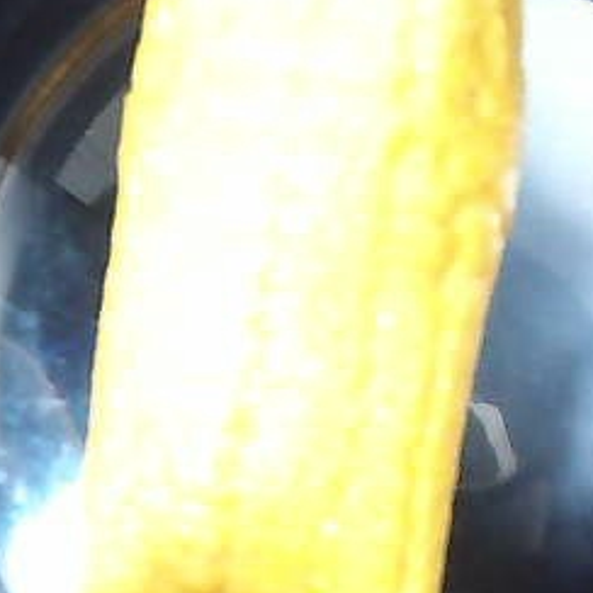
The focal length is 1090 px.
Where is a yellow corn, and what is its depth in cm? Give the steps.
Pixel: (292, 348)
Opposite edges: (92, 391), (461, 438)
Size in the image = √((461 - 92)² + (438 - 391)²) = 372 px
Physical size ≈ 3.5 cm
Distance from the camera = focal length × physical size / size in the image = 1090 × 3.5 / 372 = 10.3 cm
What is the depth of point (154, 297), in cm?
10.0
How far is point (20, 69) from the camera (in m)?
0.168
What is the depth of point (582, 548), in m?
0.163
